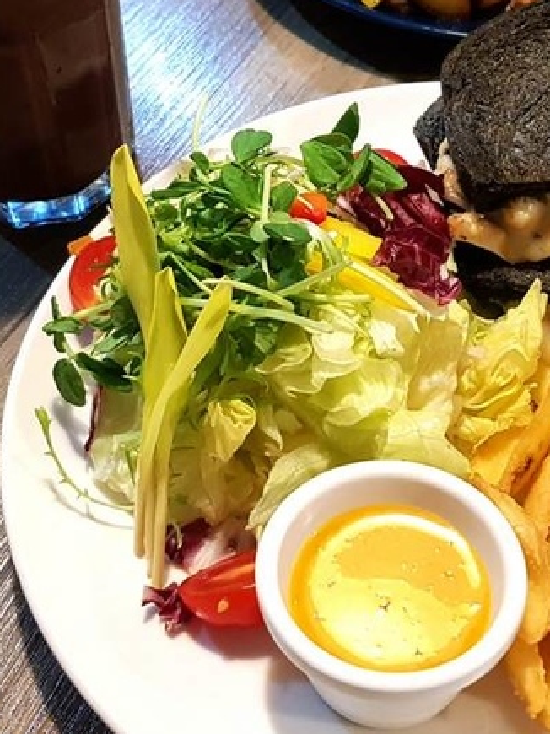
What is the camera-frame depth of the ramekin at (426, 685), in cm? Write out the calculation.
Edge pixels: (256, 593), (527, 593)
Physical span across the view: about 6.5 cm
Span in pixels = 527 - 256 = 271 px
Focal length: about 1080 px
Depth = focal length * physical span / span in pixels = 1080 * 6.5 / 271 = 25.9 cm
